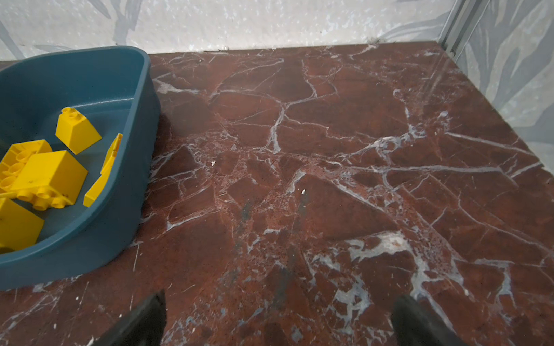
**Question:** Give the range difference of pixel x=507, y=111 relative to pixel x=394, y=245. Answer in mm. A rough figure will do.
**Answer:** 147 mm

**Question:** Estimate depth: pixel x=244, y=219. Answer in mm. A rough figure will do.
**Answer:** 210 mm

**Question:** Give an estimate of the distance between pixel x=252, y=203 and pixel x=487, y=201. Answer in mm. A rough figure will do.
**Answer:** 218 mm

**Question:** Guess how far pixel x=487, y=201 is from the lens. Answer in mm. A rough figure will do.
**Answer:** 214 mm

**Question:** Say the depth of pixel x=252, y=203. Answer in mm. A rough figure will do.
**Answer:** 220 mm

